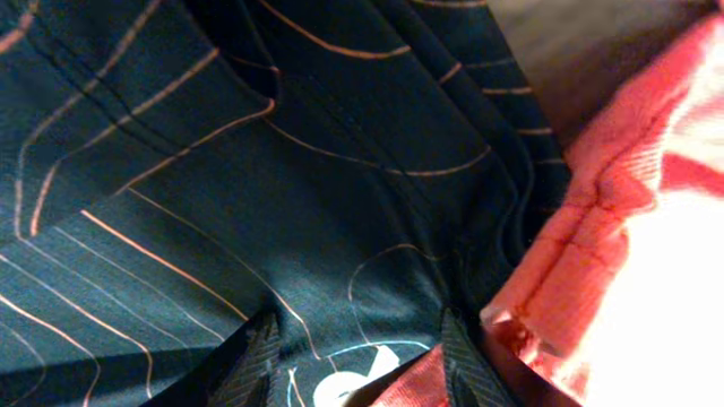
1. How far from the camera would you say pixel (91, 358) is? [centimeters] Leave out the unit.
10.8
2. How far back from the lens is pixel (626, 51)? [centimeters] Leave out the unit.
7.1
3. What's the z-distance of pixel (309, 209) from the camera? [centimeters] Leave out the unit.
8.8
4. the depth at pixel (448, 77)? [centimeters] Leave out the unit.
7.7
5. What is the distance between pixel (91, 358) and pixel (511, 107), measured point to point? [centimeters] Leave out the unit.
13.4
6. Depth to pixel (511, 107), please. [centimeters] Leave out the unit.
7.8
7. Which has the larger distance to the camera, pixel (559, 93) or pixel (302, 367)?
pixel (302, 367)
